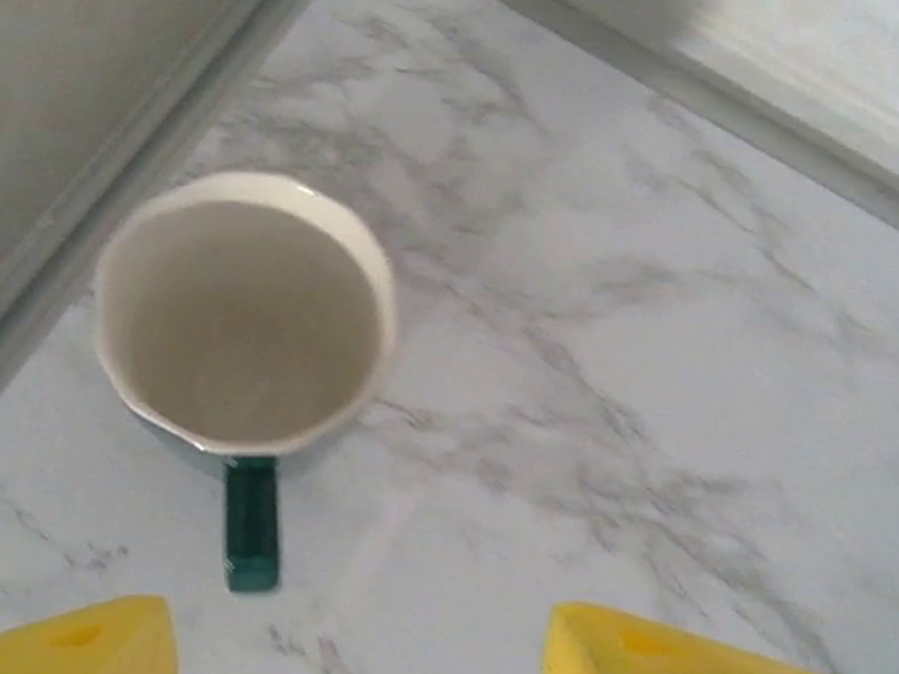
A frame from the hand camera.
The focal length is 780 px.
If you ran np.flipud on the photo, which side would the dark green mug appear on, right or left?
[1] left [2] right
Answer: [1] left
Sorting detections by x ascending, would the dark green mug come after or before an object sitting exactly at the image centre?
[1] after [2] before
Answer: [2] before
